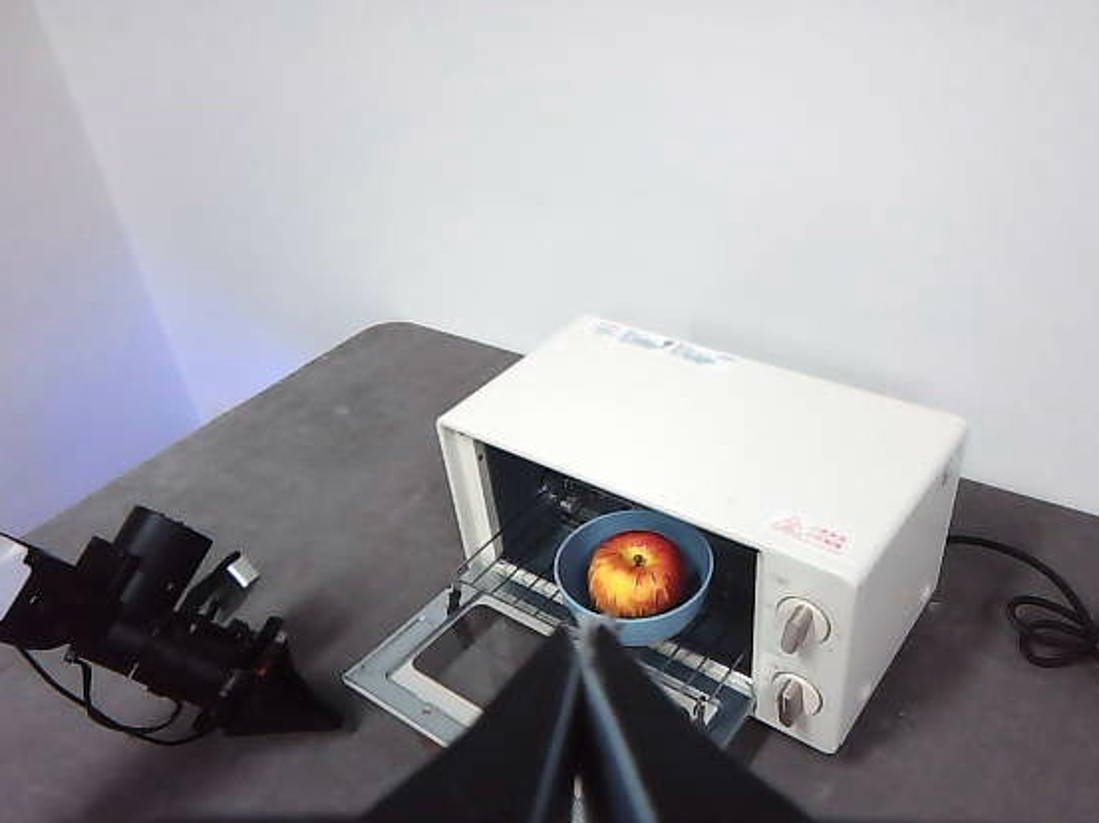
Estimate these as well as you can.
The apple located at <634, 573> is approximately 71 mm in width.
